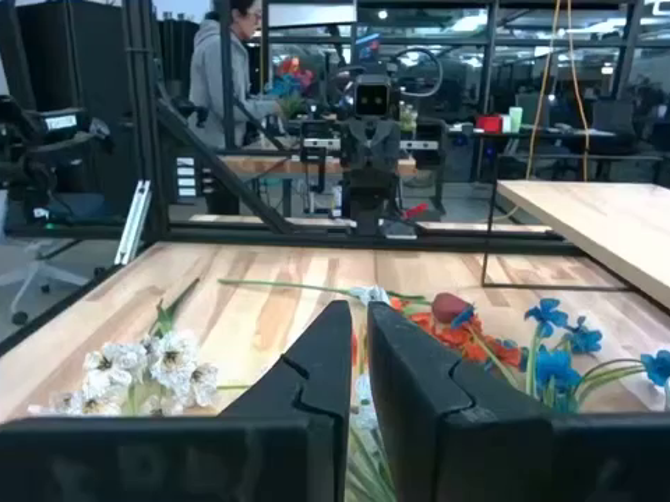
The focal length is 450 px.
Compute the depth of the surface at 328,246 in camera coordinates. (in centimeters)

76.8

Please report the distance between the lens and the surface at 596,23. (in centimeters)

447.2

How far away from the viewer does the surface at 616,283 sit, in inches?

25.3

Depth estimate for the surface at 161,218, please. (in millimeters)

768

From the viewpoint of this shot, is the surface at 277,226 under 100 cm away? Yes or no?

Yes.

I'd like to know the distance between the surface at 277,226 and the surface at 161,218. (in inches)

7.8

